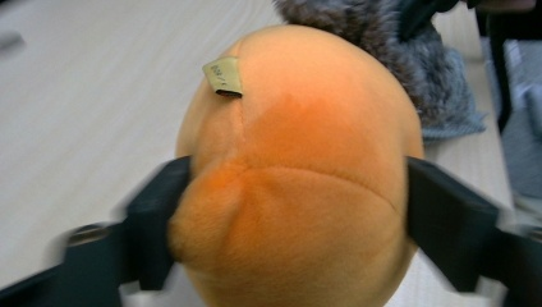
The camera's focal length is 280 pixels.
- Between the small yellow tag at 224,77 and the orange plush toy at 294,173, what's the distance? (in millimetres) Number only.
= 35
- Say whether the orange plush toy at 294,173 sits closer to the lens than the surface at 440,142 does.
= Yes.
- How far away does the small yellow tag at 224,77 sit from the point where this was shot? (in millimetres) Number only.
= 81
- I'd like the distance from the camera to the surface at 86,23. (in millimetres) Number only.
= 344
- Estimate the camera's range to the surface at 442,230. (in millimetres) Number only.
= 71
